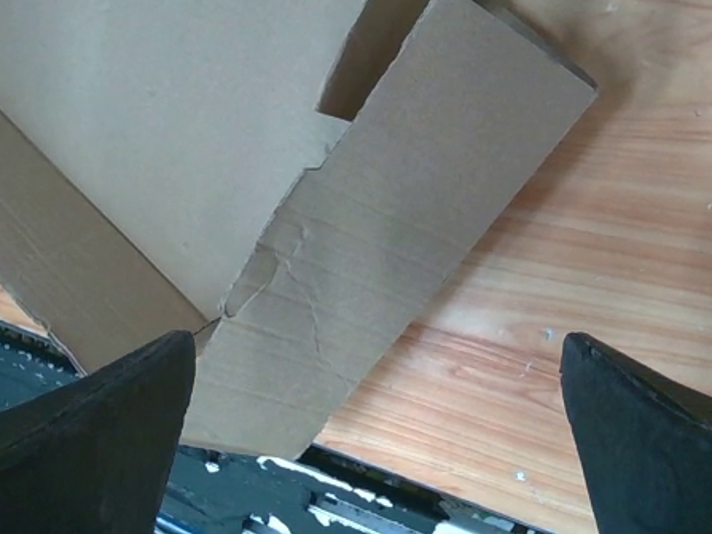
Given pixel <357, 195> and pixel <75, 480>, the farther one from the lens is pixel <357, 195>.
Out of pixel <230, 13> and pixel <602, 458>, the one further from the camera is pixel <230, 13>.
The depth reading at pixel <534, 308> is twenty-two centimetres.
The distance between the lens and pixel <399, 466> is twenty-six centimetres.
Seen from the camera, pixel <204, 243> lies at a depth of twenty-eight centimetres.
